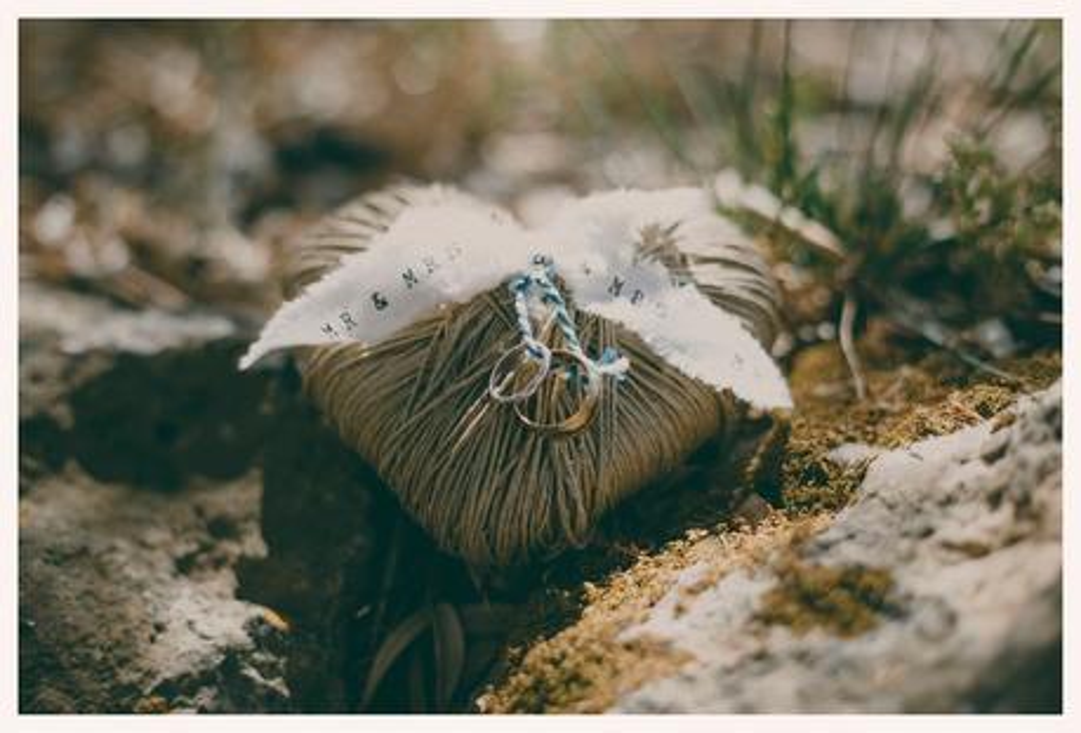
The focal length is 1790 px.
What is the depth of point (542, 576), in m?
0.475
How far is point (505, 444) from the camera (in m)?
0.453
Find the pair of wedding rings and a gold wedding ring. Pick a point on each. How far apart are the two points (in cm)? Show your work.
Pair of wedding rings: at (533, 375), depth ≈ 45.1 cm
Gold wedding ring: at (580, 411), depth ≈ 44.1 cm
Difference across the image ≈ 1.5 cm
Depth difference = 45.1 − 44.1 = 1.0 cm
Straight-line distance = √(difference across the image² + depth difference²) = √(1.5² + 1.0²) = 1.8 cm
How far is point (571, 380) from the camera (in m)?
0.451
